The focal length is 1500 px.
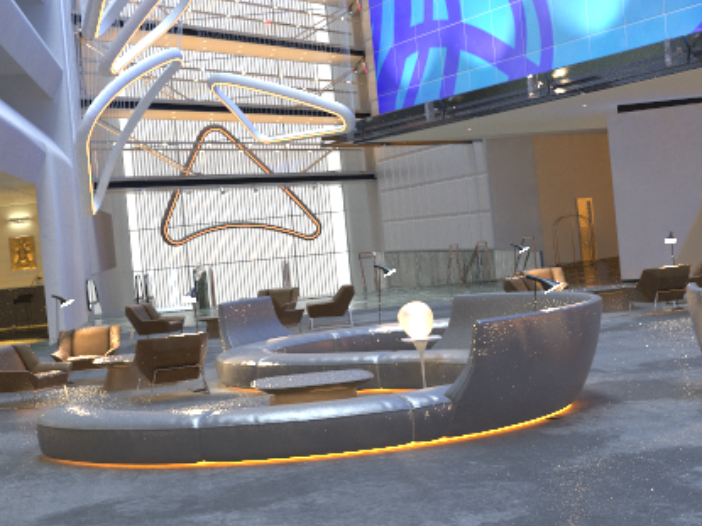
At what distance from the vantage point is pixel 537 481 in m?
10.4

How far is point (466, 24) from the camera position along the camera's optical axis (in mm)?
37978

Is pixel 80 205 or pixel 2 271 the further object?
pixel 2 271

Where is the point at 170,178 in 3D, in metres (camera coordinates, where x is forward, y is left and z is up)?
(48.84, 5.94, 2.77)

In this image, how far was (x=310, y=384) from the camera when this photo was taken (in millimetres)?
14315

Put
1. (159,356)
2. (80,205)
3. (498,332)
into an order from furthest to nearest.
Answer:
1. (80,205)
2. (159,356)
3. (498,332)

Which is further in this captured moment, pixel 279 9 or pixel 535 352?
pixel 279 9

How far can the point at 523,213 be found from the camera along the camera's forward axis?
4835cm

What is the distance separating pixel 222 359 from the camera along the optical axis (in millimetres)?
18565

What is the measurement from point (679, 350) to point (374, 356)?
4.02 metres

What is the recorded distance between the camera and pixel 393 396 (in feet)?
41.1

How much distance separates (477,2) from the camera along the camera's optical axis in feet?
122

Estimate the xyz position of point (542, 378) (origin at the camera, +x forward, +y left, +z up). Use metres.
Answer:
(12.95, -1.62, -0.98)

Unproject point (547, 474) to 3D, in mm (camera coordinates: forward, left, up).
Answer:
(10617, -1363, -1475)

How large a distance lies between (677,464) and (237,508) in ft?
10.0

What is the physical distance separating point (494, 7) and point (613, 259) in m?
15.4

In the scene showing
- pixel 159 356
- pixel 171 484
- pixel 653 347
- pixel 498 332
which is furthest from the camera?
pixel 653 347

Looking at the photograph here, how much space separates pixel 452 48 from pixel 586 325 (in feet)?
85.3

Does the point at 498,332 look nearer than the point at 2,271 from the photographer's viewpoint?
Yes

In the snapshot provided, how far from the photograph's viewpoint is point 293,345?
795 inches

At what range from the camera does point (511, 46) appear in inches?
1418

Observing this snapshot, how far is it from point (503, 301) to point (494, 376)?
3.83 meters

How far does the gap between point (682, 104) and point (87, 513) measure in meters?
26.9
